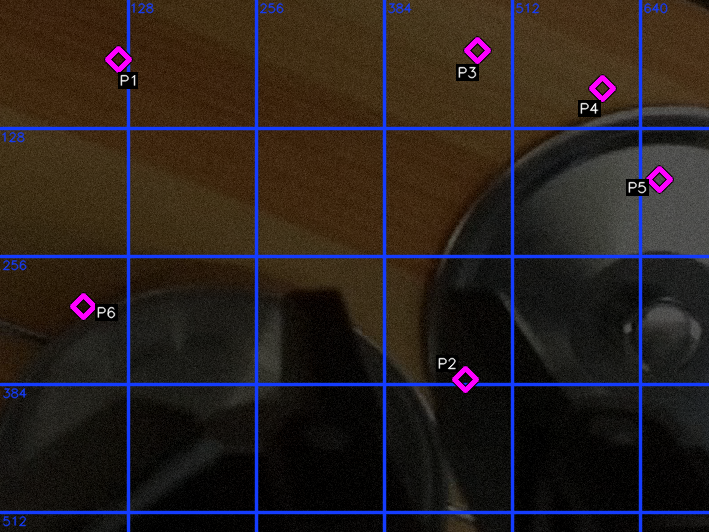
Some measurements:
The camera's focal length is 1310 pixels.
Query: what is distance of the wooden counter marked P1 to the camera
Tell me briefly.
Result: Estimated at 0.277 meters.
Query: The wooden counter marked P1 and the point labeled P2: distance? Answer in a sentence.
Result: I get 0.146 meters.
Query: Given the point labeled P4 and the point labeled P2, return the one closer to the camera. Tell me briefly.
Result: the point labeled P2
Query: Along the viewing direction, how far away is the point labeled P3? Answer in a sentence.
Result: It's roughly 0.287 meters from the lens.
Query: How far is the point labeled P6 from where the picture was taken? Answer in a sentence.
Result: I'd say 0.293 meters.
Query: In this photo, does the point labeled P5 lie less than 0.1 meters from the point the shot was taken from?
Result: Nope.
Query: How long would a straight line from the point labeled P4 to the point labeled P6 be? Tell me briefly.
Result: Around 0.124 meters, point to point.
